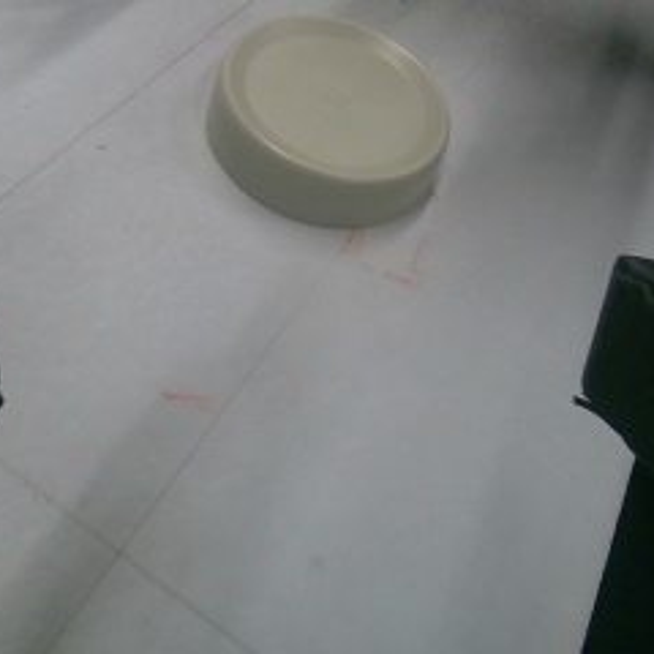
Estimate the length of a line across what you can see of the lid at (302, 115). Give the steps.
Real size ~ 7.9 cm
Opposite edges: (215, 88), (441, 158)
Size in pixels = sqrt((441 - 215)**2 + (158 - 88)**2) = 237 px
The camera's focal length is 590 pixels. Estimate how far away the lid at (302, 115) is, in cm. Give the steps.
Depth = focal length * real size / size in pixels = 590 * 7.9 / 237 = 19.7 cm
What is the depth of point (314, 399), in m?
0.168
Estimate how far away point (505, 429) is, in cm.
17.5
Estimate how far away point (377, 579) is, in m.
0.148
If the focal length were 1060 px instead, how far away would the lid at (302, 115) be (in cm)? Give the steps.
Depth = focal length * real size / size in pixels = 1060 * 7.9 / 237 = 35.3 cm
